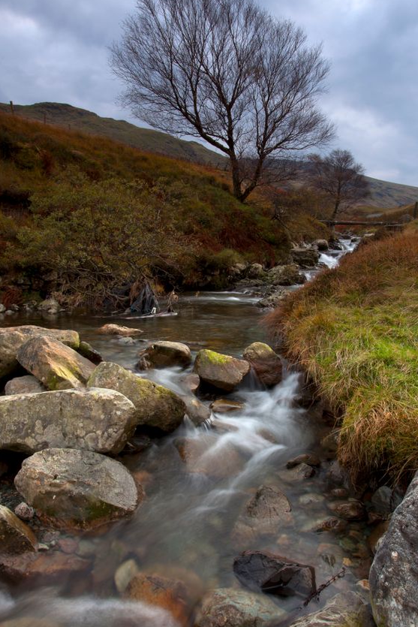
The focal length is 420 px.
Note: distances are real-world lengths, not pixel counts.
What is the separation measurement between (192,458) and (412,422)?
245 cm

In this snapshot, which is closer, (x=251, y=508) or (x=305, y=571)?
(x=305, y=571)

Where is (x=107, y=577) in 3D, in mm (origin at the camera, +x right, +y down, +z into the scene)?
(-806, 2105, 3227)

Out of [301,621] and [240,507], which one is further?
[240,507]

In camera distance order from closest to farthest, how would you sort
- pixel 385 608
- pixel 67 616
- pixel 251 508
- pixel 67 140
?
pixel 385 608 < pixel 67 616 < pixel 251 508 < pixel 67 140

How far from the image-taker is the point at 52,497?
11.9 feet

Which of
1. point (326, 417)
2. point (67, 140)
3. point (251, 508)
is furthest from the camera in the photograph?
point (67, 140)

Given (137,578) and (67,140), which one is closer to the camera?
(137,578)

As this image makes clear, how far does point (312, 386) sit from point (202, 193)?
22.5m

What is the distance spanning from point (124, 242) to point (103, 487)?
11.2m

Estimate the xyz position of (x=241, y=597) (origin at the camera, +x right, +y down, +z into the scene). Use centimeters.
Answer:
(23, 206, 290)

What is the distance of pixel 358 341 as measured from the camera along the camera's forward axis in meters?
6.16

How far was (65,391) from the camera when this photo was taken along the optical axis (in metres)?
4.34

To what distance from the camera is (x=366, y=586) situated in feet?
9.24

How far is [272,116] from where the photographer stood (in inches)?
1064

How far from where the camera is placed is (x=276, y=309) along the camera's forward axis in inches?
402

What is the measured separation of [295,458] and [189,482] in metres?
1.24

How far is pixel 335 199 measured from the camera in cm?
5216

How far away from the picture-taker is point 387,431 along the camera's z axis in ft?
12.7

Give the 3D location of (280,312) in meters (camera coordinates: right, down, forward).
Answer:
(1.69, -0.01, 9.82)

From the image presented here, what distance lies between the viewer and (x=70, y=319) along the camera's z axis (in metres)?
11.9

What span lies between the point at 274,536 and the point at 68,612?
5.63ft

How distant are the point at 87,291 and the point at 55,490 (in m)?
10.6
